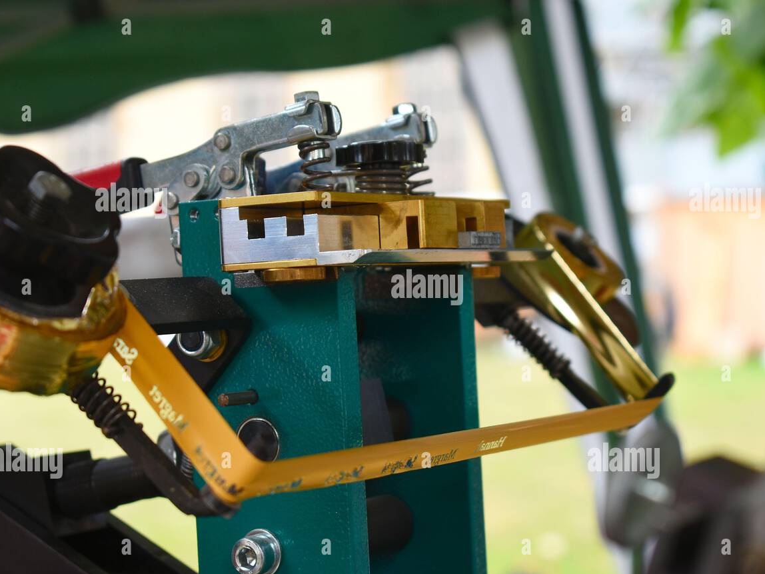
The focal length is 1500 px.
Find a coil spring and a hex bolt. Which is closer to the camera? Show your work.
Coil spring: pixel (389, 179), depth ≈ 46.1 cm
Hex bolt: pixel (46, 198), depth ≈ 37.6 cm
Depths: 37.6 < 46.1
Closer: hex bolt
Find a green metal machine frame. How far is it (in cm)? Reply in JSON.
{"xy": [328, 417], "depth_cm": 43.6}
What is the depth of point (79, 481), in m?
0.454
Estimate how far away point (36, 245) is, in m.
0.369
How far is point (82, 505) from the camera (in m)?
0.453
